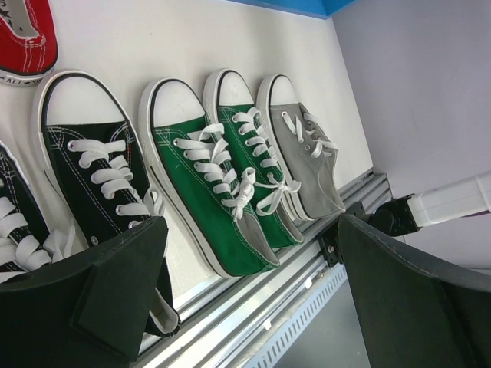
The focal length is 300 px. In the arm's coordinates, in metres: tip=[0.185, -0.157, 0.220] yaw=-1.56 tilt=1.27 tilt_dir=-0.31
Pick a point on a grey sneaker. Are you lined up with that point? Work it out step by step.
Grey sneaker: at (308, 155)
Where the gripper would land if lowered vertically: (105, 243)
Gap right in the picture ≈ 0.274 m
Gap up in the picture ≈ 0.149 m
Picture right, in the arm's axes = (cos(yaw), sin(yaw)) = (cos(-1.56), sin(-1.56)) = (0.011, -1.000)
Picture up, in the arm's axes = (-sin(yaw), cos(yaw)) = (1.000, 0.011)
Move = gap right * picture right + gap up * picture up = 0.274 * (0.011, -1.000) + 0.149 * (1.000, 0.011) = (0.152, -0.272) m
Goal = tip + move = (0.185, -0.157) + (0.152, -0.272) = (0.337, -0.429) m
Distance to move = sqrt(0.152^2 + (-0.272)^2) = 0.312 m
Lined up (within 0.02 m)? 0.312 >= 0.02, so no
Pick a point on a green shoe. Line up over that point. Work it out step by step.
Green shoe: at (227, 99)
Where the gripper would land if lowered vertically: (105, 243)
Gap right in the picture ≈ 0.116 m
Gap up in the picture ≈ 0.189 m
Picture right, in the arm's axes = (cos(yaw), sin(yaw)) = (cos(-1.56), sin(-1.56)) = (0.011, -1.000)
Picture up, in the arm's axes = (-sin(yaw), cos(yaw)) = (1.000, 0.011)
Move = gap right * picture right + gap up * picture up = 0.116 * (0.011, -1.000) + 0.189 * (1.000, 0.011) = (0.190, -0.114) m
Goal = tip + move = (0.185, -0.157) + (0.190, -0.114) = (0.375, -0.271) m
Distance to move = sqrt(0.190^2 + (-0.114)^2) = 0.222 m
Lined up before the move (within 0.02 m)? 0.222 >= 0.02, so no
